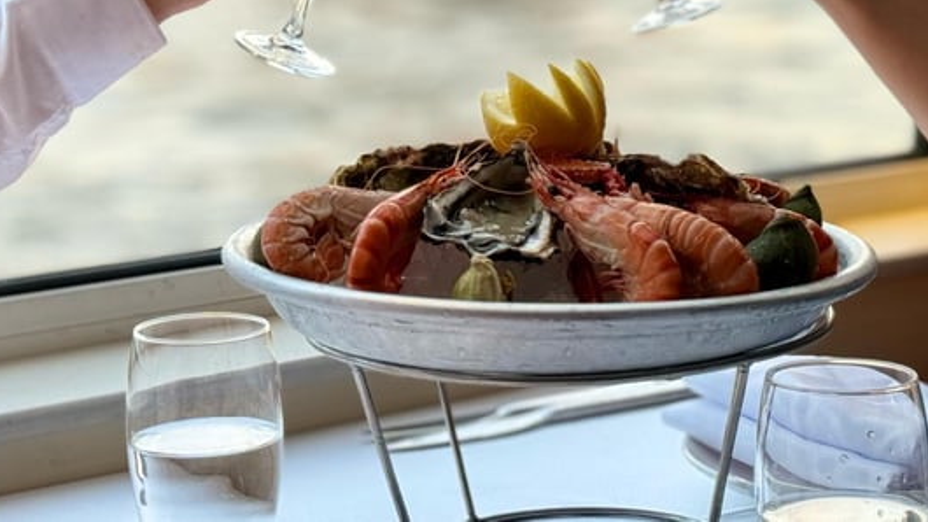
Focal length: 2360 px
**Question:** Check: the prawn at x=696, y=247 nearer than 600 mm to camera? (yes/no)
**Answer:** no

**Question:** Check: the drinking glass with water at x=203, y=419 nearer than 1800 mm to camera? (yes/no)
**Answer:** yes

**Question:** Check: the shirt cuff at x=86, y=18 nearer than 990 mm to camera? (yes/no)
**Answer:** no

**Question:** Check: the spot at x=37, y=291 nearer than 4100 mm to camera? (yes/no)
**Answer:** yes

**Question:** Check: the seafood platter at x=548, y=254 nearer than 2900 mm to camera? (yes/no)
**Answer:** yes

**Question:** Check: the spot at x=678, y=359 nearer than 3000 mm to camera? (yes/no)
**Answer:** yes

